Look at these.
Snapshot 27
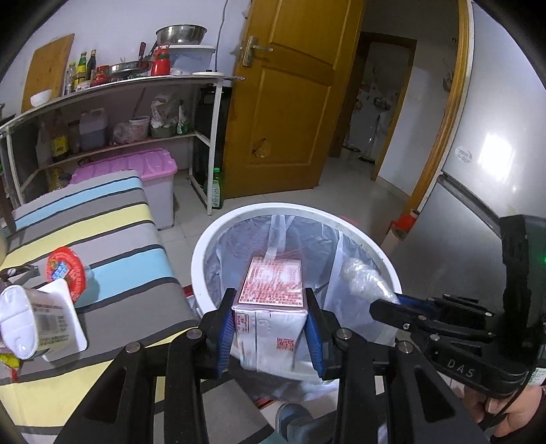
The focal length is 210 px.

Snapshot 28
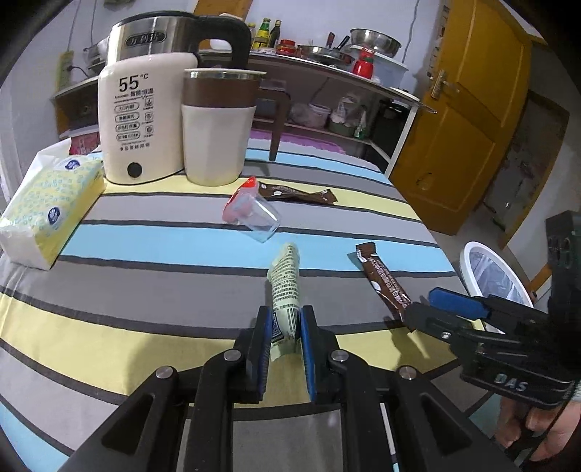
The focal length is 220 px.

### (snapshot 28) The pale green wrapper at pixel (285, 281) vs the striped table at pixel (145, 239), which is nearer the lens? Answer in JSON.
{"estimate": "pale green wrapper"}

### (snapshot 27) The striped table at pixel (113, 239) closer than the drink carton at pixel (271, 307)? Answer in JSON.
{"estimate": false}

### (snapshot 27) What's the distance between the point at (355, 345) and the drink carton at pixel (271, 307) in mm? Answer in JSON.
{"estimate_mm": 43}

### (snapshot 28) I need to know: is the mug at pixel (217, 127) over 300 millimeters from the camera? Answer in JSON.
{"estimate": false}

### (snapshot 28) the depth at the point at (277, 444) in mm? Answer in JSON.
{"estimate_mm": 88}

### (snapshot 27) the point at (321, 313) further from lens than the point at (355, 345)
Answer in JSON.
{"estimate": true}

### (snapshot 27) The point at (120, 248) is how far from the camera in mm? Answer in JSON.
{"estimate_mm": 192}

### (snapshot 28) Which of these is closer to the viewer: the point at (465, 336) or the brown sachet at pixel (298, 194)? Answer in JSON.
{"estimate": "point at (465, 336)"}

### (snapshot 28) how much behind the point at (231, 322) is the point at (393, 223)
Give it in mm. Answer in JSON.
{"estimate_mm": 130}

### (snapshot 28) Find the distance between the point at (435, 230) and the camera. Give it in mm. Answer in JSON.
{"estimate_mm": 1359}

